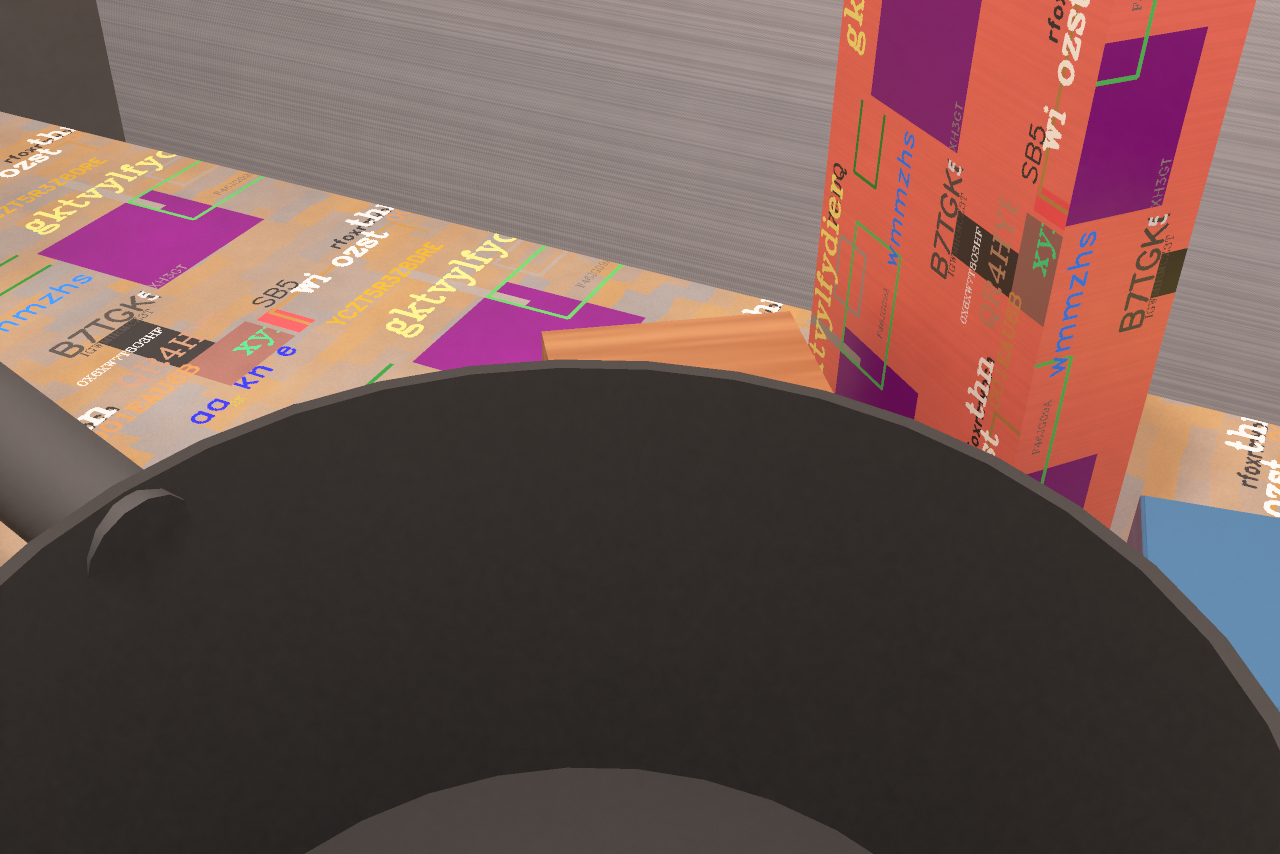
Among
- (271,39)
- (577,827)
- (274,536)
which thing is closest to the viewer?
(274,536)

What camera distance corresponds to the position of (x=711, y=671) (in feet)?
1.015

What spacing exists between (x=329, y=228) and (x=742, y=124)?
0.233 meters

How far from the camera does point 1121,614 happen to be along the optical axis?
0.231m

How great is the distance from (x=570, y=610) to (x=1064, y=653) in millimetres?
107

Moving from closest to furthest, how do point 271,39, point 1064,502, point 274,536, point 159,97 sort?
point 1064,502 → point 274,536 → point 271,39 → point 159,97

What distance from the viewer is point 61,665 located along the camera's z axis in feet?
0.767

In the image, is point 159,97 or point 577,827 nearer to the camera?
point 577,827

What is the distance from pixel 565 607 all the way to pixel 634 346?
9.5 centimetres

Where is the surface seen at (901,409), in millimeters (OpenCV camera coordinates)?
(70, -5, 375)

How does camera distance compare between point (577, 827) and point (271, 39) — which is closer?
point (577, 827)

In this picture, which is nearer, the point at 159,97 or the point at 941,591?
the point at 941,591

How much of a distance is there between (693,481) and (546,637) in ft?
0.176

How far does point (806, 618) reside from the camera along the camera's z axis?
29.1 cm

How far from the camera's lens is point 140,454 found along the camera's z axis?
0.435 metres

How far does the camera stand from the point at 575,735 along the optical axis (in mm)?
325

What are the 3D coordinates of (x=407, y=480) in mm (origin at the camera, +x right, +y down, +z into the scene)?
(-46, 11, 275)

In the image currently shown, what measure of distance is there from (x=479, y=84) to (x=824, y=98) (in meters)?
0.194

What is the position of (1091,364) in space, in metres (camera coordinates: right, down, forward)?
(0.105, -0.015, 0.325)

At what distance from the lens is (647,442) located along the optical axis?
279 millimetres

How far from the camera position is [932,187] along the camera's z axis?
1.109 ft

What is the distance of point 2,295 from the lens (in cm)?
51.1

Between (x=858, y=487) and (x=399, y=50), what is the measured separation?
56.6cm
